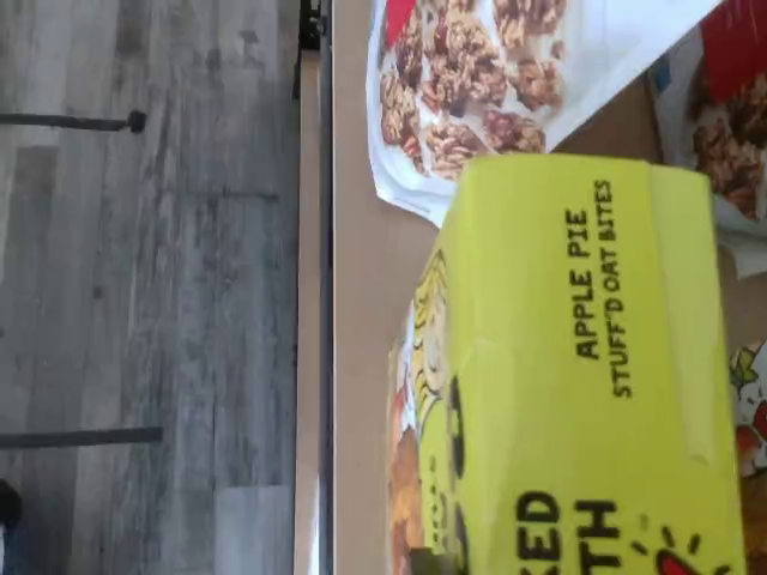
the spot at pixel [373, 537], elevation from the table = 0 centimeters
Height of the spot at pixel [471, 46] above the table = 9 centimeters
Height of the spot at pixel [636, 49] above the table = 14 centimeters
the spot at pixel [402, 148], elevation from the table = 4 centimeters
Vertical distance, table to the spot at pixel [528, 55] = 11 centimeters
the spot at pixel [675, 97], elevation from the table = 2 centimeters
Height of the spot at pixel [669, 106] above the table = 2 centimeters
